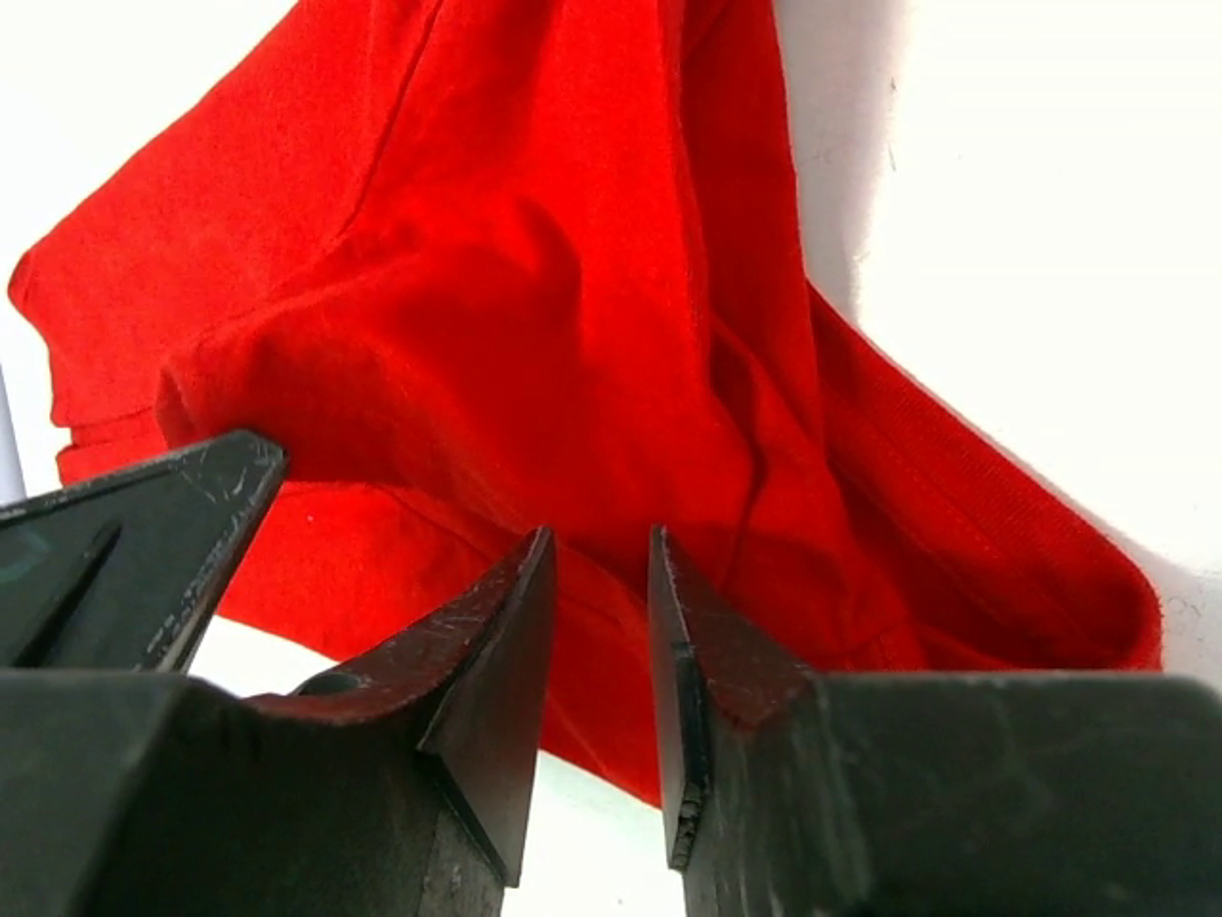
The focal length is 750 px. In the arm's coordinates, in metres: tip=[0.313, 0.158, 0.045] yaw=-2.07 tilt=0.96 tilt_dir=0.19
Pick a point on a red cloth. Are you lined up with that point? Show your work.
Red cloth: pixel (468, 249)
Going straight down, the gripper lands at: (634, 536)
Offset right in the image ≈ -0.052 m
Offset up in the image ≈ 0.060 m
Image right, in the arm's axes = (cos(yaw), sin(yaw)) = (cos(-2.07), sin(-2.07)) = (-0.479, -0.878)
Image up, in the arm's axes = (-sin(yaw), cos(yaw)) = (0.878, -0.479)
Move = offset right × image right + offset up × image up = -0.052 × (-0.479, -0.878) + 0.060 × (0.878, -0.479) = (0.078, 0.017) m
New position = tip + move = (0.313, 0.158) + (0.078, 0.017) = (0.391, 0.175) m
Distance to move = √(0.078² + 0.017²) = 0.080 m
Lined up (within 0.02 m)? 0.080 ≥ 0.02, so no
